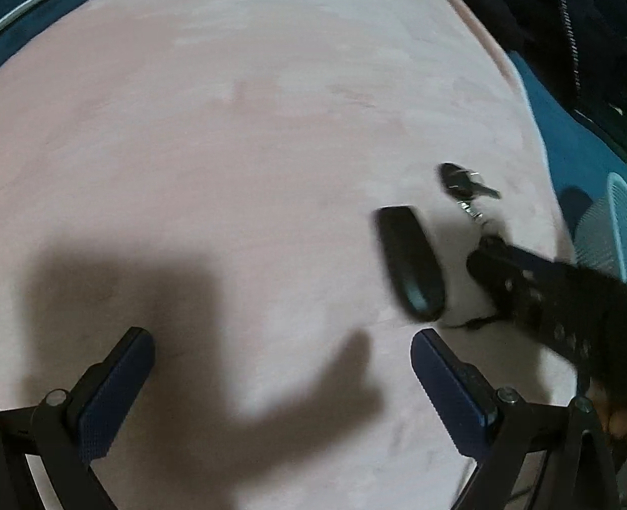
> What's the distance from my viewpoint to the point at (161, 339) in centimetres? Leave out the unit.
10.2
> What's the distance from my viewpoint to the long fob located at (411, 268) in centimetres? Leave out the unit.
13.1
> What's the distance from my viewpoint to the point at (46, 340) in centimetres? Leave out the unit.
8.5
> What's the distance from my viewpoint to the point at (477, 311) in centimetres? Leave out the unit.
15.2
